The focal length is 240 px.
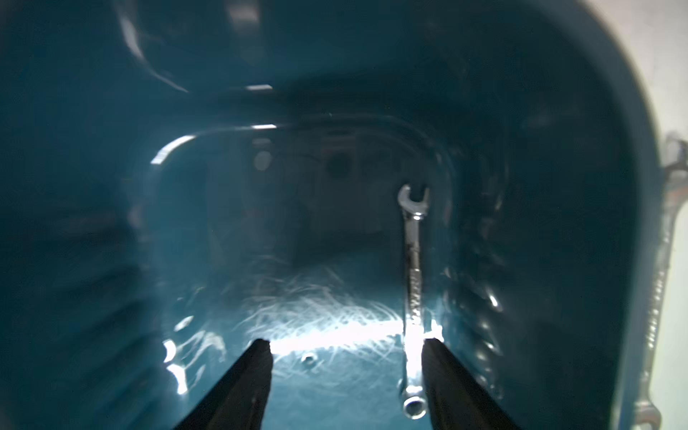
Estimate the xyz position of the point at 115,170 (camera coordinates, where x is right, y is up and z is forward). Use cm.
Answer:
(-8.5, 1.5, 9.0)

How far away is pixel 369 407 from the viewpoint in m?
0.128

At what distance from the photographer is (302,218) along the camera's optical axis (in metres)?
0.111

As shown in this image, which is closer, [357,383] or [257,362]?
[257,362]

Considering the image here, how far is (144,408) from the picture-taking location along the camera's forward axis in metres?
0.111

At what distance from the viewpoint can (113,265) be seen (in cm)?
9.6

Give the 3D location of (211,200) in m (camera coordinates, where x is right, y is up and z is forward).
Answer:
(-0.059, 0.005, 0.108)

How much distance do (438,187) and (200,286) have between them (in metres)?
0.119

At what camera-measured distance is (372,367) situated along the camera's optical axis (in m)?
0.124

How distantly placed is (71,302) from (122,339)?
2.7 centimetres

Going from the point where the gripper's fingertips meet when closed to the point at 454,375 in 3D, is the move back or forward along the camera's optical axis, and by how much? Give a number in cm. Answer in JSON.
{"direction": "back", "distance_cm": 2.3}

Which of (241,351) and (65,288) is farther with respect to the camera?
(241,351)

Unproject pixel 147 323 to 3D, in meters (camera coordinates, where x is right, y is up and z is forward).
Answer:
(-0.089, -0.047, 0.110)

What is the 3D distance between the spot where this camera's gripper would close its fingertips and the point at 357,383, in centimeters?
4.4

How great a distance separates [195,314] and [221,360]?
26 mm

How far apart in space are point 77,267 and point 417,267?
133 millimetres

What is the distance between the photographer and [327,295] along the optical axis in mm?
117

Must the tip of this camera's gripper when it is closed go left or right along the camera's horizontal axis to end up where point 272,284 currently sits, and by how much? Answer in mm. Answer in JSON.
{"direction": "left", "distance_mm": 35}

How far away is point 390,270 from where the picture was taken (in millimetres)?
115

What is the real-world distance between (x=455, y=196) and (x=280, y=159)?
0.080m

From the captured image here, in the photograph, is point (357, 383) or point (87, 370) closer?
point (87, 370)

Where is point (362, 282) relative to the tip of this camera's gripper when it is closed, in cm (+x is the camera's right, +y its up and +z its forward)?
(0.9, 2.0, 2.1)

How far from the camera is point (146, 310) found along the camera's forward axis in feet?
0.358

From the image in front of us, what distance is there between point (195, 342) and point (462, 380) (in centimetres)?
11.9

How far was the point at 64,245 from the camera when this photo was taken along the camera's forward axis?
0.264 feet
